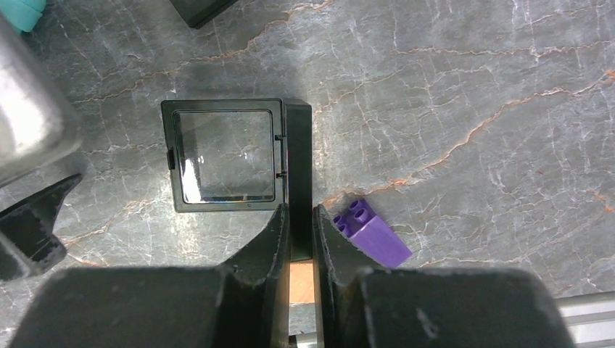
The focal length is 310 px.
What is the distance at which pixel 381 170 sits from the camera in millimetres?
217

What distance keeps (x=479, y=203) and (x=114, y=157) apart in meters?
0.255

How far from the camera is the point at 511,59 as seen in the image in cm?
20.5

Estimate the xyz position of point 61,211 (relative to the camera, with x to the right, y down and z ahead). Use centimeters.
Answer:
(-16.3, 2.4, 20.7)

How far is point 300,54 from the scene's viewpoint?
0.194 meters

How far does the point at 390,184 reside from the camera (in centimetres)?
22.1

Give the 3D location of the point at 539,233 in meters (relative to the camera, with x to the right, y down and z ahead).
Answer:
(0.182, 0.046, 0.241)

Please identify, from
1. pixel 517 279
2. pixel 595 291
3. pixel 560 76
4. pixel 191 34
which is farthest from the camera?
pixel 595 291

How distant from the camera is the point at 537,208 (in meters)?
0.235

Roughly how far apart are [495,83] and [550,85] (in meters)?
0.040

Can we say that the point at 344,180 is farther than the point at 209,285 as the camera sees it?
Yes

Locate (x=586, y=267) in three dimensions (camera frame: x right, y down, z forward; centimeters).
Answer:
(22.8, 7.6, 25.3)

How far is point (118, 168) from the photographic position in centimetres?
20.3

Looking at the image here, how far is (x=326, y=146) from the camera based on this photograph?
8.27 inches

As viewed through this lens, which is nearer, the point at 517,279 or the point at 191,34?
the point at 517,279

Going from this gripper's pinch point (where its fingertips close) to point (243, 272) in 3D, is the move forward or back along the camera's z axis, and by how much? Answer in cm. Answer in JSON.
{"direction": "back", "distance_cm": 7.6}

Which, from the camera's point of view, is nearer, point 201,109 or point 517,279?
point 517,279

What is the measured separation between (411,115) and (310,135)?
11.2 centimetres

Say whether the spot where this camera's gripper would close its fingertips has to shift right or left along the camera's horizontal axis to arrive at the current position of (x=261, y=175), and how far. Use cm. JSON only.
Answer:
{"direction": "left", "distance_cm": 2.8}

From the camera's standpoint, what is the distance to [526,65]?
0.207 m

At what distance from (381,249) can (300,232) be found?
0.082 meters

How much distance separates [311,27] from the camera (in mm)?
190

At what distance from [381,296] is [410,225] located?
208 millimetres

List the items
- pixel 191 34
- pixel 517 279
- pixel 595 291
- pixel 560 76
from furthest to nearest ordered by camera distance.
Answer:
1. pixel 595 291
2. pixel 560 76
3. pixel 191 34
4. pixel 517 279

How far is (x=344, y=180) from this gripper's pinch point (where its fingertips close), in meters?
0.074

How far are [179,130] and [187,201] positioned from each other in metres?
0.048

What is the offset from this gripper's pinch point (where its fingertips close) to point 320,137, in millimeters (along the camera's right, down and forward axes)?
(12, -42, 59)
